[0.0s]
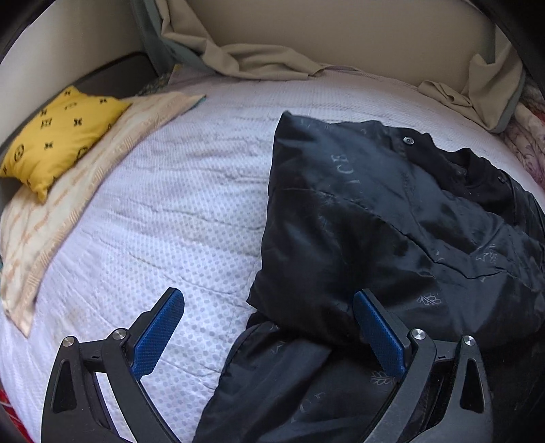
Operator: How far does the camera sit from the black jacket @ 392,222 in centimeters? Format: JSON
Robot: {"answer_cm": 10.8}
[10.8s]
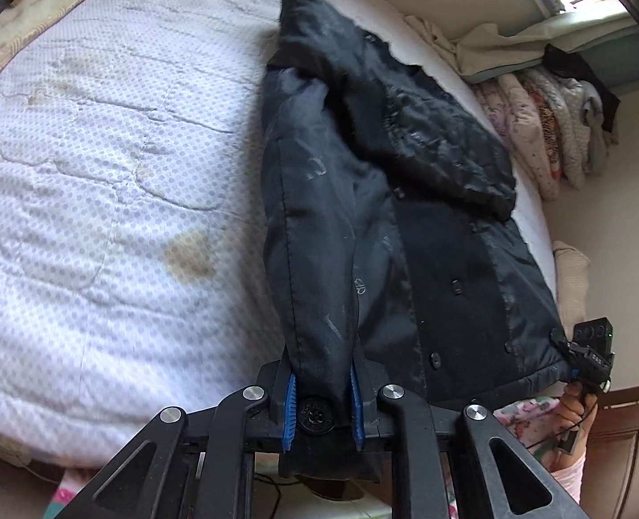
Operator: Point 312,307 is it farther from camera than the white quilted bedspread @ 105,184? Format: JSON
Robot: {"answer": false}
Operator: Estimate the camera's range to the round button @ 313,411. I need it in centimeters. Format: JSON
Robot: {"answer_cm": 8.6}
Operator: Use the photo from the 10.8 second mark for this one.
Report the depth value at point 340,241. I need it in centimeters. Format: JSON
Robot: {"answer_cm": 12.2}
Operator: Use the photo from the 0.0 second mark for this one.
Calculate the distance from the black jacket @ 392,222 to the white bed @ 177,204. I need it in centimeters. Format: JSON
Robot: {"answer_cm": 22.1}
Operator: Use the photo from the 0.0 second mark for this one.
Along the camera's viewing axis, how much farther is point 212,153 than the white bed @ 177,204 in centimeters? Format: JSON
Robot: {"answer_cm": 5.2}
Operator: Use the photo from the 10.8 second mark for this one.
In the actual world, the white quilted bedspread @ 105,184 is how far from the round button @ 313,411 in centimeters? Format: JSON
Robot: {"answer_cm": 18.4}
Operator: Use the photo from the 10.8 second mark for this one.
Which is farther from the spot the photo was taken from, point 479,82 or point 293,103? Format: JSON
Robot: {"answer": "point 479,82"}
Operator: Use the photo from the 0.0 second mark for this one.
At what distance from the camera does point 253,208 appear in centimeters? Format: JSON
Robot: {"answer_cm": 21.8}
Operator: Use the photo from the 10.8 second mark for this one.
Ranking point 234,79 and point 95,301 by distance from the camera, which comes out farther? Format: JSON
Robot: {"answer": "point 234,79"}
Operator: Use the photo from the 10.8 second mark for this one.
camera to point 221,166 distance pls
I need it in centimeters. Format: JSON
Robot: {"answer_cm": 19.3}
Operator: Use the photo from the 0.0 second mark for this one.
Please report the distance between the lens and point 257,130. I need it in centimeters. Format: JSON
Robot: {"answer_cm": 30.5}
